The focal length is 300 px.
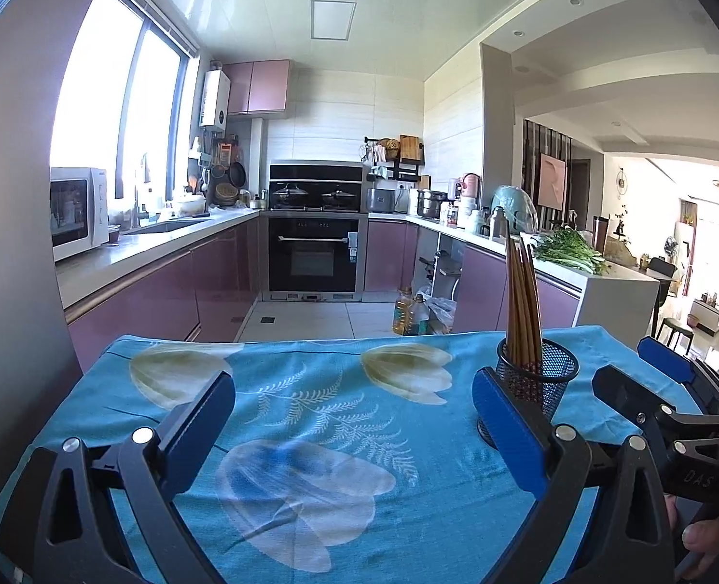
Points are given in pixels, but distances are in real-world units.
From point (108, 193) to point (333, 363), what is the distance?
5.279 feet

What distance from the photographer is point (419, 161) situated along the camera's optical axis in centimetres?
272.5

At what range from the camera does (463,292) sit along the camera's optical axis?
4.884 feet

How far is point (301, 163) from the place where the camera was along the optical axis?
8.320 feet

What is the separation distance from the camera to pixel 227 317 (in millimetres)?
1517

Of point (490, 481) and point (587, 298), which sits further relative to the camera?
point (587, 298)

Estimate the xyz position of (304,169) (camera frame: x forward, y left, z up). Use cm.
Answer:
(254.4, 50.5, 113.4)

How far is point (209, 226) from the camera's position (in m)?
1.16

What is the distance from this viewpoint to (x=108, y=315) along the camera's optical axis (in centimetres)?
47.9

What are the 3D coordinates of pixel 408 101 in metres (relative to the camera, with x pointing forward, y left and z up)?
(2.566, -0.518, 1.949)

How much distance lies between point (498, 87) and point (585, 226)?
2.90 m

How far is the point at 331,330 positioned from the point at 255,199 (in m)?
1.41

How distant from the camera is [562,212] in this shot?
3.13m

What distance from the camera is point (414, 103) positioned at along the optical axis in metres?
2.58

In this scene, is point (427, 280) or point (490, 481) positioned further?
point (427, 280)

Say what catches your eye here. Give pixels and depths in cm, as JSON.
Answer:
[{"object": "chopsticks", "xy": [522, 304], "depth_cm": 28.0}, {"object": "cup", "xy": [538, 377], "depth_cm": 20.8}]

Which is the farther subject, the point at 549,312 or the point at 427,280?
the point at 427,280

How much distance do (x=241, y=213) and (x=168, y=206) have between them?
56.7cm
